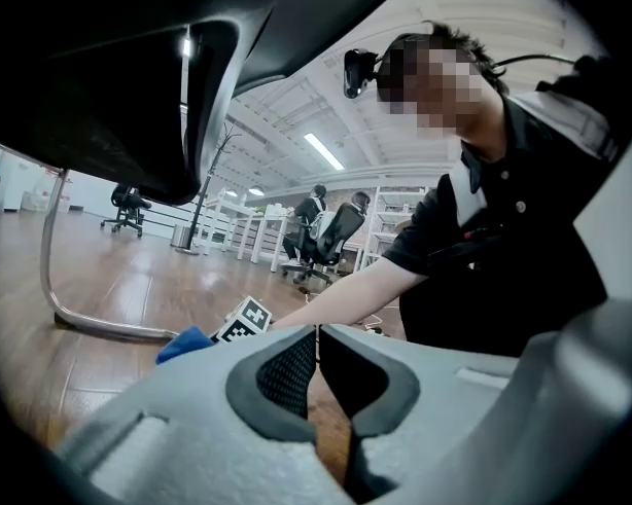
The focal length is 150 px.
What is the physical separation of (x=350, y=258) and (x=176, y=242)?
3342 millimetres

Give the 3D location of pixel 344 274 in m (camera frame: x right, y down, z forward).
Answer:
(0.673, 0.517, 3.624)

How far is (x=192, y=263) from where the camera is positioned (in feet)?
3.950

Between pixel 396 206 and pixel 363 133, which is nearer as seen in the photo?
pixel 363 133

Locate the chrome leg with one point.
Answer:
(56, 305)

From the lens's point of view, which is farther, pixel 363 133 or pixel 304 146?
pixel 304 146

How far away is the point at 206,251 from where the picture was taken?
181.8 centimetres

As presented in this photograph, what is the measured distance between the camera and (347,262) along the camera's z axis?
12.067 feet

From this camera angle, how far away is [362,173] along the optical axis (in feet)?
11.729

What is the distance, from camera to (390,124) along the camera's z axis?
2217 millimetres

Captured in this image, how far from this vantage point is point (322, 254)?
165.0 centimetres

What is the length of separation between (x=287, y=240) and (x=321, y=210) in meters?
0.565

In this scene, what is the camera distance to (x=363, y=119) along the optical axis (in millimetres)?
2303

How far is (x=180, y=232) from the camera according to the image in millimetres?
1678

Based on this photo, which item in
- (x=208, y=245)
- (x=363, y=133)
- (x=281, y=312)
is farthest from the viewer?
(x=363, y=133)

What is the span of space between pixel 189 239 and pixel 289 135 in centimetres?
318.5

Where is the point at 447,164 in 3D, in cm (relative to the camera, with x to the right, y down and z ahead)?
(255.4, -173.1, 221.0)

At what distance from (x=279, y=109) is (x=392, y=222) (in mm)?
3385
